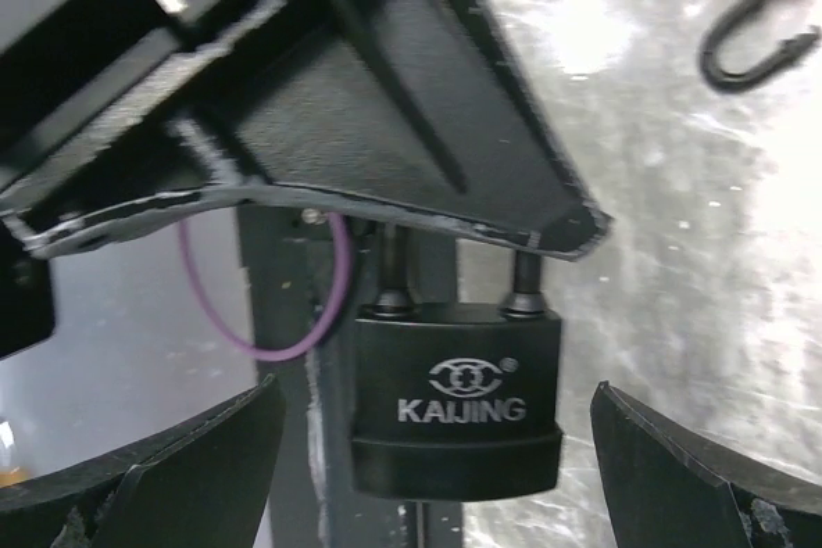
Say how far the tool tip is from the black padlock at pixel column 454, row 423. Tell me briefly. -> 1.7 centimeters, roughly.
